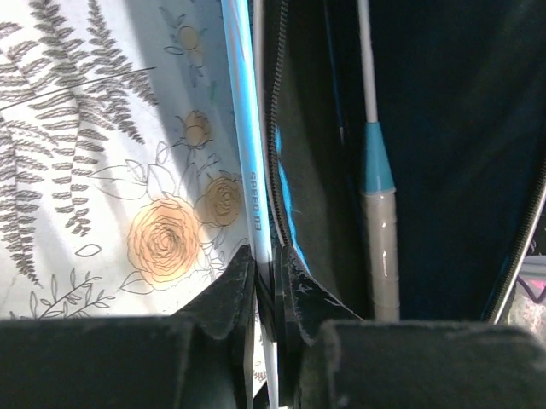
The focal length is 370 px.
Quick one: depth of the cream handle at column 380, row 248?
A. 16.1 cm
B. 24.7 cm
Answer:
B.
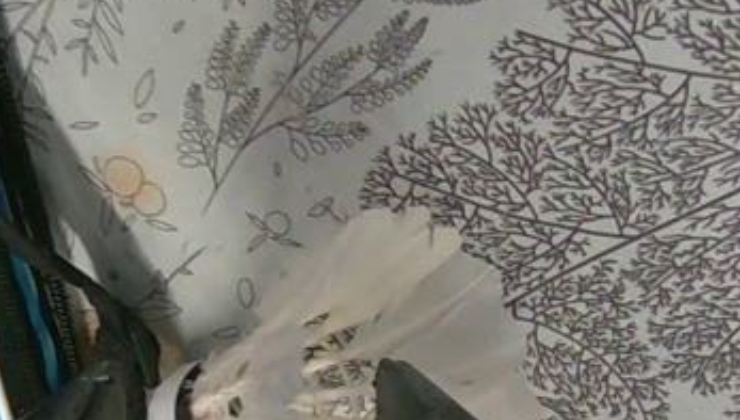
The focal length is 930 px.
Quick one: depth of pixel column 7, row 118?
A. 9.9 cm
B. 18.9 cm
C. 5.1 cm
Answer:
B.
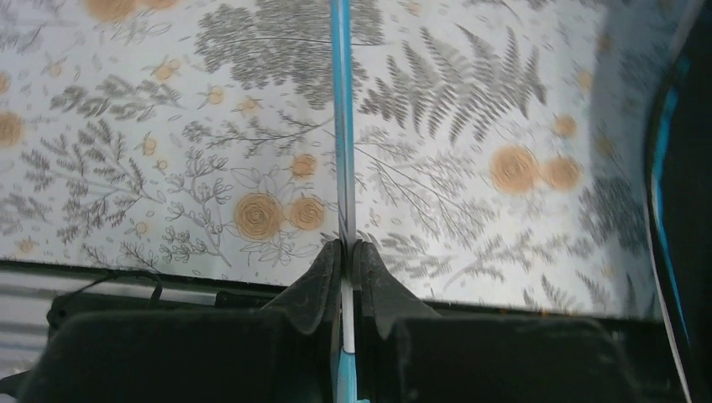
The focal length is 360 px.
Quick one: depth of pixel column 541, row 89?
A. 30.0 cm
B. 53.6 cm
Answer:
A.
